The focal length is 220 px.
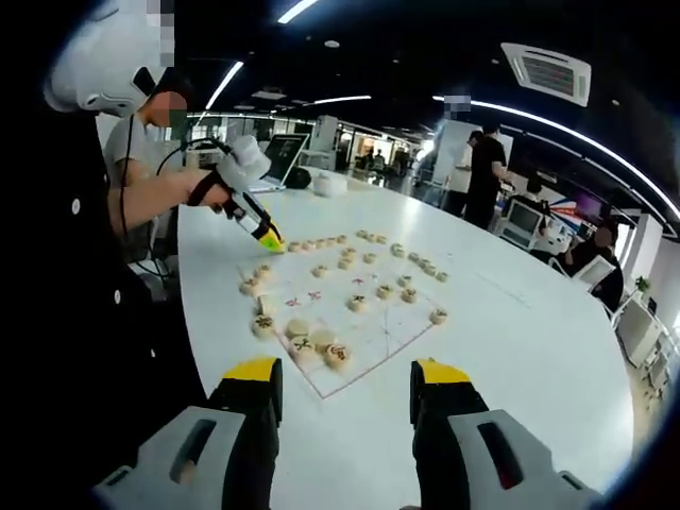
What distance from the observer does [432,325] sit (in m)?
0.299

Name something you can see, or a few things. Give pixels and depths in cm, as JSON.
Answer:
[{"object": "board", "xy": [351, 307], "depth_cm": 30.6}]

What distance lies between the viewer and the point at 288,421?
0.496ft

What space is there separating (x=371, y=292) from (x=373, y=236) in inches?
8.80

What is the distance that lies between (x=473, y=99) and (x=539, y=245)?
3.014 metres

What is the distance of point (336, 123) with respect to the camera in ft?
17.118

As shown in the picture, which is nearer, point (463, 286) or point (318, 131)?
point (463, 286)

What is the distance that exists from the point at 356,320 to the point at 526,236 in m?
2.731

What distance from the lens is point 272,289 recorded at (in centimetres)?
31.2

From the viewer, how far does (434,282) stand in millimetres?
415

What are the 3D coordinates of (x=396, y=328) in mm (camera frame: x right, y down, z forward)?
(68, 97, 285)

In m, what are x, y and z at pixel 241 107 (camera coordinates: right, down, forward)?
(-2.872, -4.102, 4.694)

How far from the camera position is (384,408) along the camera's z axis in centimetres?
17.7

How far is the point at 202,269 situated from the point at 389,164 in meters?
5.807

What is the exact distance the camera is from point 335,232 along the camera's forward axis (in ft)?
1.813

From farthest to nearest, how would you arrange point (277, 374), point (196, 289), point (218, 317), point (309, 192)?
1. point (309, 192)
2. point (196, 289)
3. point (218, 317)
4. point (277, 374)

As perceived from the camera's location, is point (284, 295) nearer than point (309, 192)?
Yes

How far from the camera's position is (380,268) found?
42.8 centimetres
